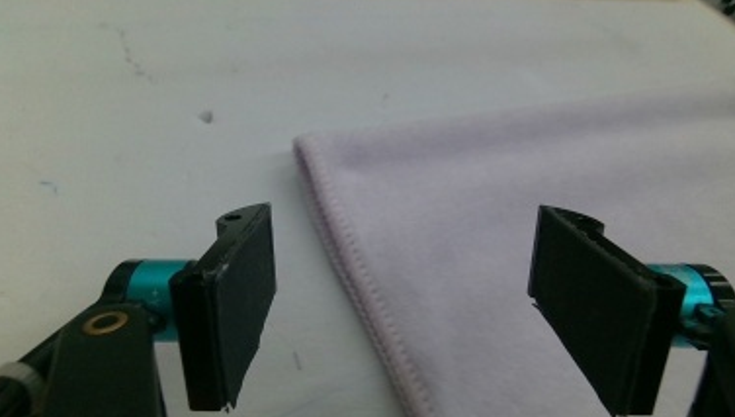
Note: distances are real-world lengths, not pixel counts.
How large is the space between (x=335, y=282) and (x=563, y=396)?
84mm

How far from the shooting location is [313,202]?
0.16m

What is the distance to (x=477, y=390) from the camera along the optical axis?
132 millimetres

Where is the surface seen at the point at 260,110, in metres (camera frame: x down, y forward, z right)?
(-0.041, 0.180, -0.045)

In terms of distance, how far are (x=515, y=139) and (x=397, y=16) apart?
0.11 m

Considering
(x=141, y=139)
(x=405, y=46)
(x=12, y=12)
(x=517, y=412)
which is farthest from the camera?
(x=405, y=46)

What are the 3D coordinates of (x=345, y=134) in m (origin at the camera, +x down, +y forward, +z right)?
(-0.032, 0.185, -0.010)

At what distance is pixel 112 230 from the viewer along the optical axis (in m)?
0.13

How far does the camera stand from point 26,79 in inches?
6.15

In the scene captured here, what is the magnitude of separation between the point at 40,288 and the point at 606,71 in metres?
0.33

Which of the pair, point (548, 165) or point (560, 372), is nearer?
point (560, 372)

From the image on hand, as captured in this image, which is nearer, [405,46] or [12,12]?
[12,12]

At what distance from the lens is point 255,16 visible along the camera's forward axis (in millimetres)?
219

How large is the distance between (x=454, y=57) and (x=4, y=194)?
21.7 centimetres

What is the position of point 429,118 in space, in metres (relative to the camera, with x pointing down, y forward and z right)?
(-0.044, 0.207, 0.030)

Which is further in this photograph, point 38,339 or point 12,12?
point 12,12

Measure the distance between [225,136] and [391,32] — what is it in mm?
128

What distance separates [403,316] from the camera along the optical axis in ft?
0.46

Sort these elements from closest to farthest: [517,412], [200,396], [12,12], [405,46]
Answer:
1. [200,396]
2. [517,412]
3. [12,12]
4. [405,46]

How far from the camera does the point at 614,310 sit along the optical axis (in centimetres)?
7.4

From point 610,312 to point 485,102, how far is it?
172mm

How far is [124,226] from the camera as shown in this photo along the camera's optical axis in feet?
0.44

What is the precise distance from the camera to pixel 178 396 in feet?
0.35
